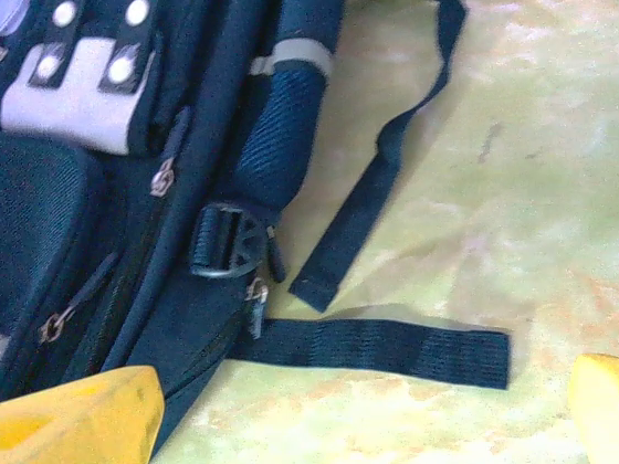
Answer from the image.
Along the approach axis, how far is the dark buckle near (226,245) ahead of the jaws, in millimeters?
97 mm
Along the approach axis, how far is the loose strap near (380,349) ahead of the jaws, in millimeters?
90 mm
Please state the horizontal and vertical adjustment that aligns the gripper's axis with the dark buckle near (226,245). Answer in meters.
0.059 m to the left and 0.021 m down
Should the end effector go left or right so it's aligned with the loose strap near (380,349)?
right
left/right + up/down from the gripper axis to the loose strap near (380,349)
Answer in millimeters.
10 mm to the right and 73 mm down
